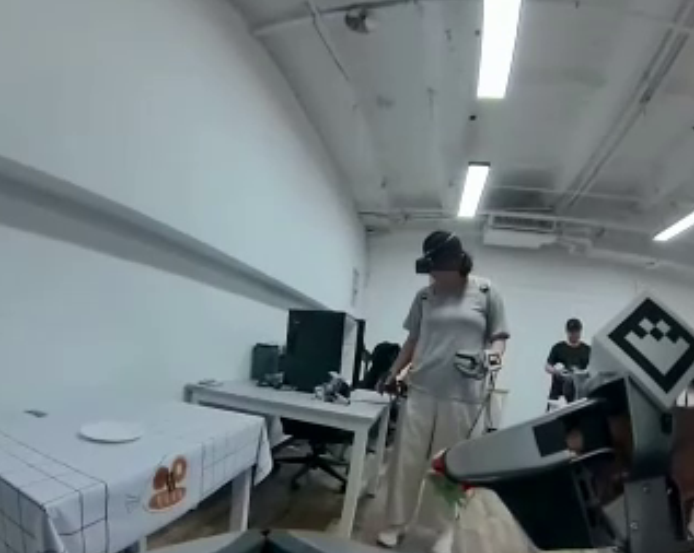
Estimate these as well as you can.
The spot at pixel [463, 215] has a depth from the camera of 4.3 meters.
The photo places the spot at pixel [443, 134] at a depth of 3.5 meters.
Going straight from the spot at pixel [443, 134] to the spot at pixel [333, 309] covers 2.2 meters.
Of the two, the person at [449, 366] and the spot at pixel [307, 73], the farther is the spot at pixel [307, 73].
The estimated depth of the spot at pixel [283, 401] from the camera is 1.4 meters.
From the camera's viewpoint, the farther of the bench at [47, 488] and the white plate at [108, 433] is the white plate.
